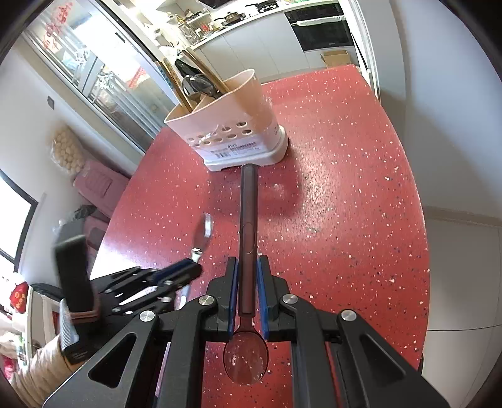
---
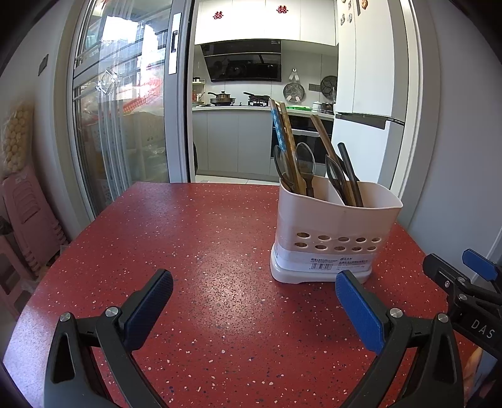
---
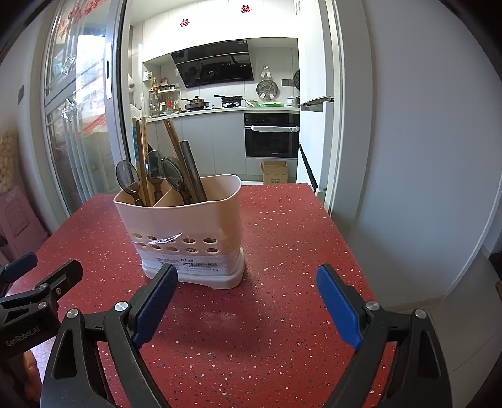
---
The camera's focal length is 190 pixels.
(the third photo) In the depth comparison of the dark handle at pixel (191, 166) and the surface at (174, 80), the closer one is the dark handle at pixel (191, 166).
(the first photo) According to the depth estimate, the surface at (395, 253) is 0.147 metres from the camera.
